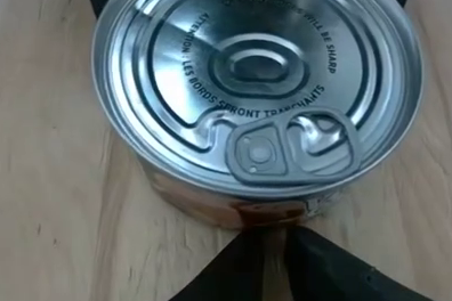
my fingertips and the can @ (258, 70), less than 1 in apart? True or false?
false
